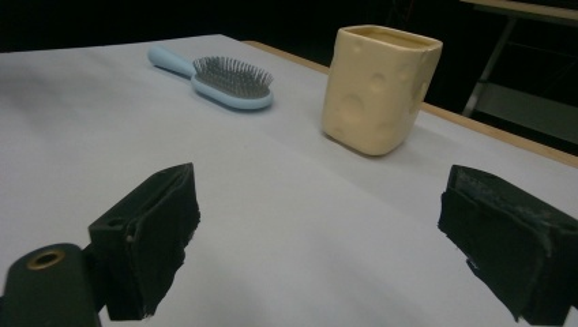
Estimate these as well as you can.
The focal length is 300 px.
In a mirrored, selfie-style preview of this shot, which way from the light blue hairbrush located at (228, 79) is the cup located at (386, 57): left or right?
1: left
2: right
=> 1
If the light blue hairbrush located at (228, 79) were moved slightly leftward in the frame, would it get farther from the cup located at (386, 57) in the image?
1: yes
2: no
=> 1
